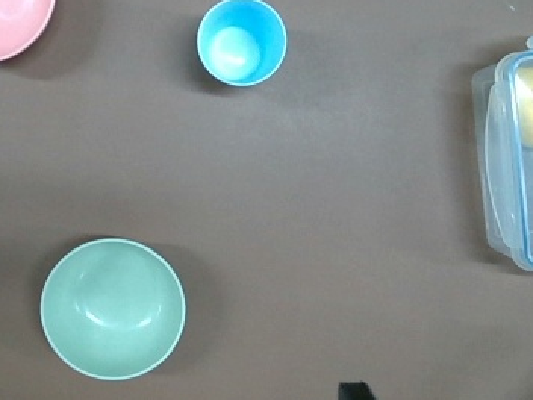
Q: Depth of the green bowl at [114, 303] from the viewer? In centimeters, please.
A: 59.3cm
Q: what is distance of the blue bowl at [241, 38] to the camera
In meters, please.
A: 0.575m
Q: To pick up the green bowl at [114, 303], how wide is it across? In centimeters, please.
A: 13.9cm
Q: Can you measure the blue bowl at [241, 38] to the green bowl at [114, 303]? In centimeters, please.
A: 29.4cm
